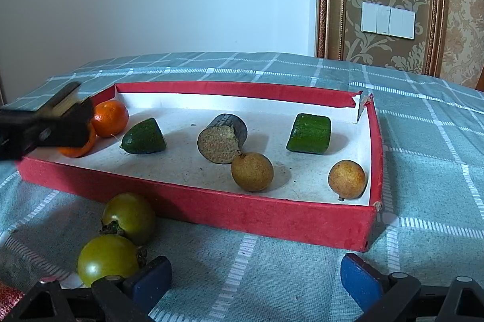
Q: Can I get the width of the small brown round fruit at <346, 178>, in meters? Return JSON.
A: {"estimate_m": 0.025}
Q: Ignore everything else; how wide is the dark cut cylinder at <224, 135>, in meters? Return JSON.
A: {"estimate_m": 0.031}
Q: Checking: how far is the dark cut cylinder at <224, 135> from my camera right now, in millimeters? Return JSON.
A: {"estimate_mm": 224}
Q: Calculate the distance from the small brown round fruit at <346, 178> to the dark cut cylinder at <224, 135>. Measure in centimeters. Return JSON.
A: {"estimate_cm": 9.6}
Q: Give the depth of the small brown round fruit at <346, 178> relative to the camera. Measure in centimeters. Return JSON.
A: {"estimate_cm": 19.2}
